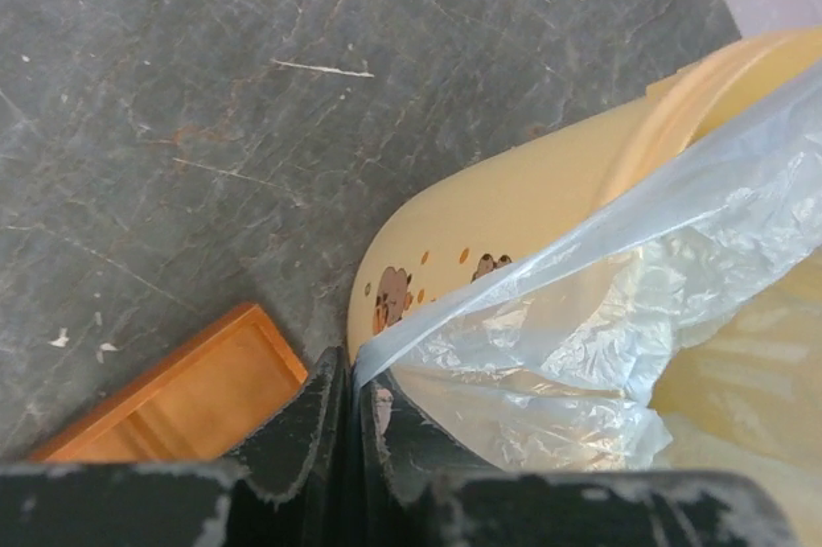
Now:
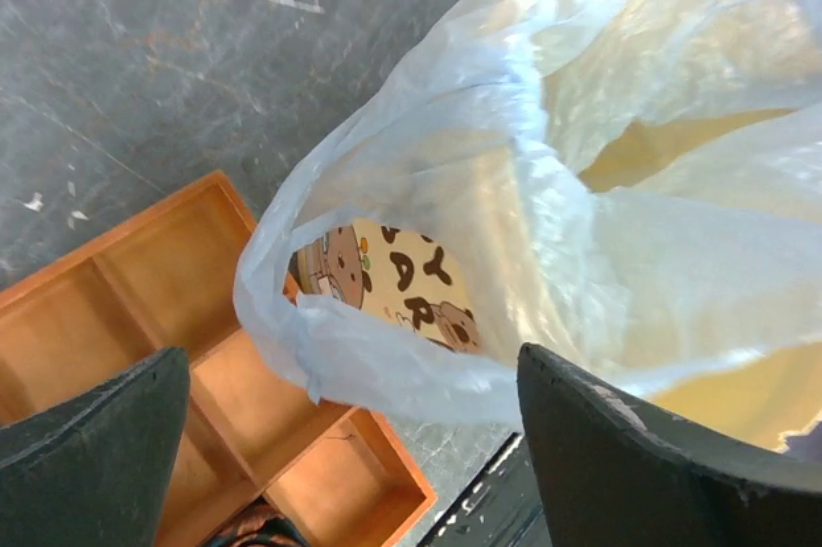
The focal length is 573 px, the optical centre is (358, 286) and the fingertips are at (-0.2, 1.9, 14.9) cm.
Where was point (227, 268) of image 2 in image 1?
[269, 389]
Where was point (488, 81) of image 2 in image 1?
[602, 401]
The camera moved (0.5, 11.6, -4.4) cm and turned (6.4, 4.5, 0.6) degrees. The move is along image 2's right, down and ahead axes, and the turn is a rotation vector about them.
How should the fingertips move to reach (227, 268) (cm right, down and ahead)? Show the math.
In image 1: (269, 389)
Lens distortion: small
With the camera's turn undone = (269, 389) rotated by (-6.4, -4.5, -0.6) degrees = (221, 460)
Disparity in y = 460 − 268 = 192 px
Pixels from centre = 460 − 286 = 174 px
Depth = (focal length × move down − pixels from centre × move ahead) / disparity = (573 × 11.6 − 174 × (-4.4)) / 192 = (6646.8 − (-765.6)) / 192 = 7412.4 / 192 = 38.6 cm
Right of the camera = (x − centre x) × depth / focal length = (227 − 358) × 38.6 / 573 = -8.8 cm
Down from the camera = (y − centre y) × depth / focal length = (268 − 286) × 38.6 / 573 = -1.2 cm
From the fingertips = (right, down, depth) − fingertips = (-8.8, -1.2, 38.6) − (-0.2, 1.9, 14.9) = (-8.6, -3.1, 23.7) cm
Between the fingers? no
